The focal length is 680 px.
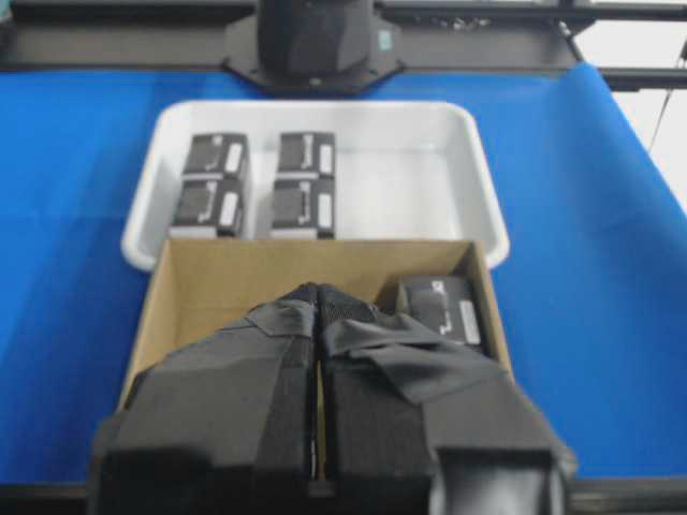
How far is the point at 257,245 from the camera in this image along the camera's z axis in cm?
47.4

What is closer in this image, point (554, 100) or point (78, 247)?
point (78, 247)

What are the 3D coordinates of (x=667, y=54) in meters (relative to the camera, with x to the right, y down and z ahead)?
(0.439, -0.260, 0.887)

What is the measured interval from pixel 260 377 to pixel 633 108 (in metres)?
0.90

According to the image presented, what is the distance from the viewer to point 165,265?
1.513ft

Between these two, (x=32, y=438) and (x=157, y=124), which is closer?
(x=32, y=438)

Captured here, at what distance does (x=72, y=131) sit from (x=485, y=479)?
0.69 meters

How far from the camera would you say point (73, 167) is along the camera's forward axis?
64.4cm

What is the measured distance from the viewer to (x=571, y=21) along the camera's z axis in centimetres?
92.7

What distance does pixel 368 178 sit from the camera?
64.3 cm

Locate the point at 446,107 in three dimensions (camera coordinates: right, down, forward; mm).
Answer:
(112, -141, 664)

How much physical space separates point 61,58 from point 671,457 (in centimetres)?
74.4

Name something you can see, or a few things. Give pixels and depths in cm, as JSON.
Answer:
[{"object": "carton", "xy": [216, 279], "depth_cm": 49.5}]

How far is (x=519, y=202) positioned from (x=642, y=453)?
0.836 feet

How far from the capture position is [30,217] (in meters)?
0.59

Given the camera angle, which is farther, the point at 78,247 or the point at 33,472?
the point at 78,247

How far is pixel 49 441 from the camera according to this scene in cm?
43.4

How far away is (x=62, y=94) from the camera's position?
29.12 inches
